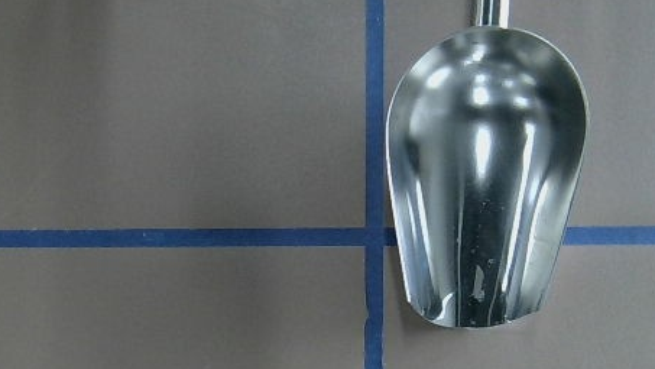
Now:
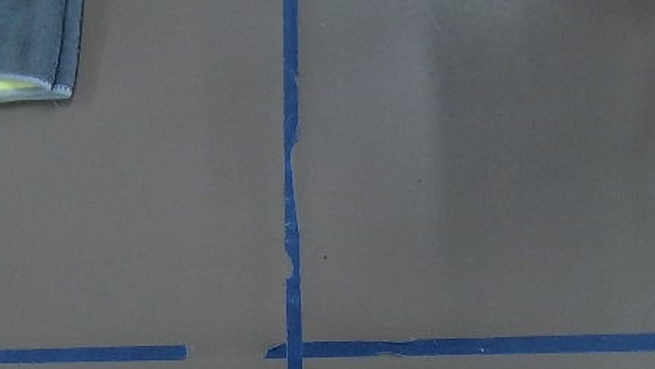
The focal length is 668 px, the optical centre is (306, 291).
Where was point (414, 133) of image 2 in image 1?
out of view
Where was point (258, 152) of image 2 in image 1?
out of view
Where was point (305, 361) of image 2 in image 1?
out of view
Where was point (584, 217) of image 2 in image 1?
out of view
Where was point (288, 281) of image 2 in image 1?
out of view
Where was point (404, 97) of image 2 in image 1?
out of view
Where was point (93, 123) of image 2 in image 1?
out of view
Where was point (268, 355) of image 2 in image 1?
out of view
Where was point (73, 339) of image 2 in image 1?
out of view
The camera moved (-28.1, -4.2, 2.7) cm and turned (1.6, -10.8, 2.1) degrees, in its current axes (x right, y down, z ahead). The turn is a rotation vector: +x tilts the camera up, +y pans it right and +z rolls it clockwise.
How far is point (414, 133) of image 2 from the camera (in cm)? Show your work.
Match in image 1: out of view, so can't triangulate
Estimated depth ~ 41.2 cm
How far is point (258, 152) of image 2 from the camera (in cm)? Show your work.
Match in image 1: out of view, so can't triangulate
Estimated depth ~ 43.5 cm
